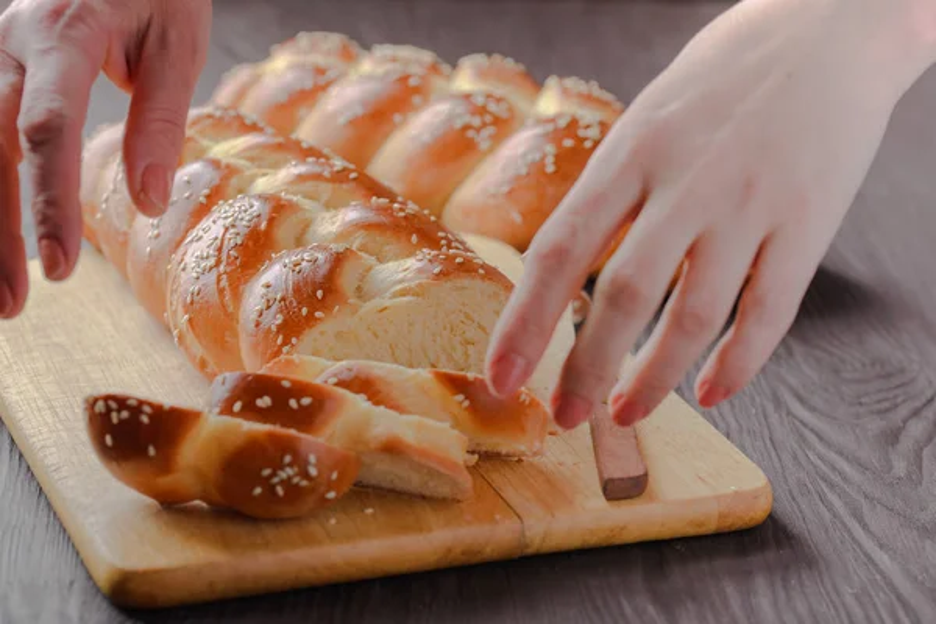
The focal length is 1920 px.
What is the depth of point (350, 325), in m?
0.75
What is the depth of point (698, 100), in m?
0.61
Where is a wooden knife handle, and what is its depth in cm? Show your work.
Pixel: (616, 457)
Endpoints: (601, 404), (629, 498)
Size in the image = √((629 - 601)² + (498 - 404)²) = 98 px
Real size ≈ 3.7 cm
Depth = focal length · real size / size in the image = 1920 · 3.7 / 98 = 72.5 cm
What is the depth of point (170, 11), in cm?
73.3
